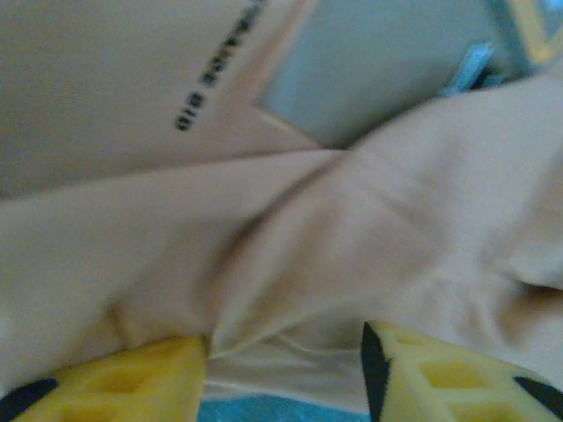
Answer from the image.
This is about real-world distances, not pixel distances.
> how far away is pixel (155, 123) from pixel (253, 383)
7.5 cm.
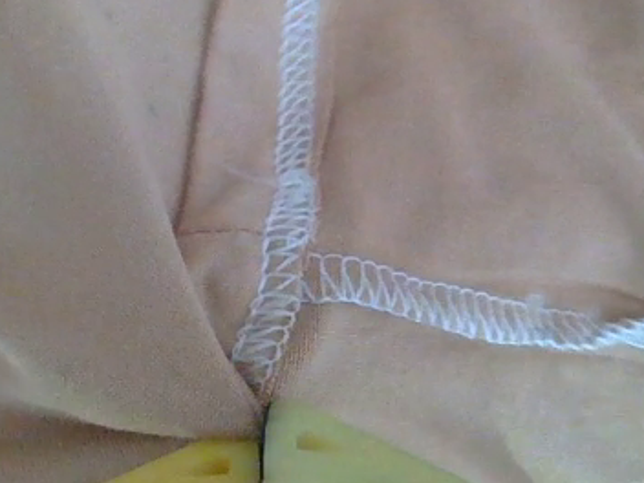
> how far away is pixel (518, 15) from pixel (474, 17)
1.0 cm.
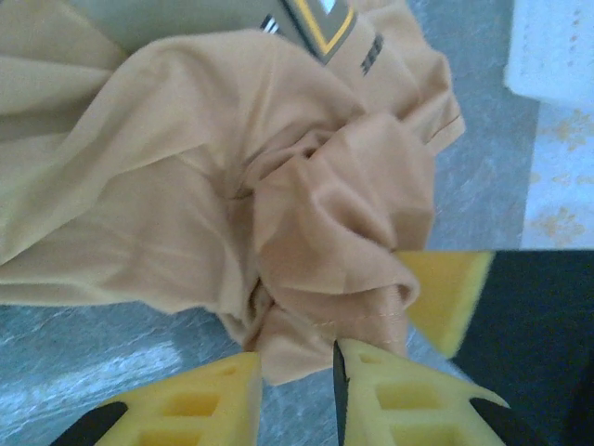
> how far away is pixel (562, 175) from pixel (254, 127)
58.7 cm.
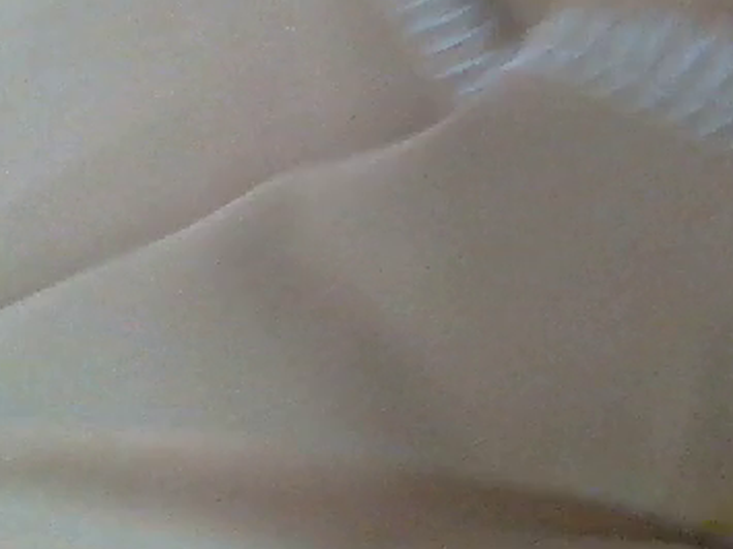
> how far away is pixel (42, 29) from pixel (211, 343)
5.1 cm.
